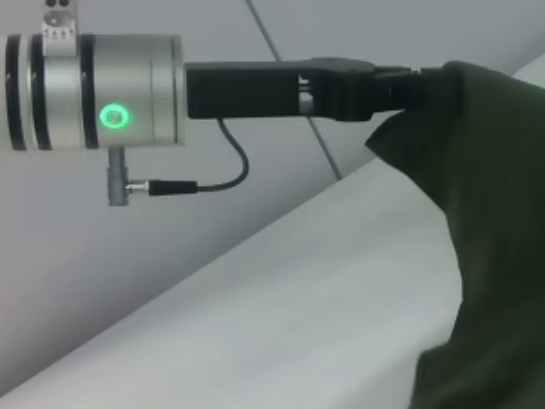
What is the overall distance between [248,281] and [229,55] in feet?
0.631

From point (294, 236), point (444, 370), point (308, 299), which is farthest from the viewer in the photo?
point (294, 236)

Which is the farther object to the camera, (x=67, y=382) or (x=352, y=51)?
(x=352, y=51)

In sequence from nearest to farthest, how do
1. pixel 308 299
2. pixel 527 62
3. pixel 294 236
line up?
pixel 308 299
pixel 294 236
pixel 527 62

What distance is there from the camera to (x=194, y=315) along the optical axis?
2.552ft

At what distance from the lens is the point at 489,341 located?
52.3cm

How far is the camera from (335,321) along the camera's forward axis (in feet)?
2.121

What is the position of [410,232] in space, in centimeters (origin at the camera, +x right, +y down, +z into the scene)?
(8.9, 1.8, 70.9)

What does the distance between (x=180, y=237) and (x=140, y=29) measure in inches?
6.56

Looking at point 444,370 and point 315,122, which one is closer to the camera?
point 444,370

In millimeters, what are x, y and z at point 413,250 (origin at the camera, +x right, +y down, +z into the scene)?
(88, 29, 680)

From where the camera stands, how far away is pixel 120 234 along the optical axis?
863 millimetres

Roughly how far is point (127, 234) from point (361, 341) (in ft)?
1.019

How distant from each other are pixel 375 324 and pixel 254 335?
0.103 meters

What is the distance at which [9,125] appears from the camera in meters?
0.474

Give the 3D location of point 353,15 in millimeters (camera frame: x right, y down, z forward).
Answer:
(67, -156, 893)

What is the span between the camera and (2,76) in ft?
1.542

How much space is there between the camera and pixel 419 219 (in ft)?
2.365

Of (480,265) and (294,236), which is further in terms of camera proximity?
(294,236)

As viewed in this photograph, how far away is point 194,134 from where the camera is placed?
873 millimetres

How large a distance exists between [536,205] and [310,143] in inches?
15.40

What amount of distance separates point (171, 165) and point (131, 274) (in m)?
0.090

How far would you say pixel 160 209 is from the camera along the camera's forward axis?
871 millimetres
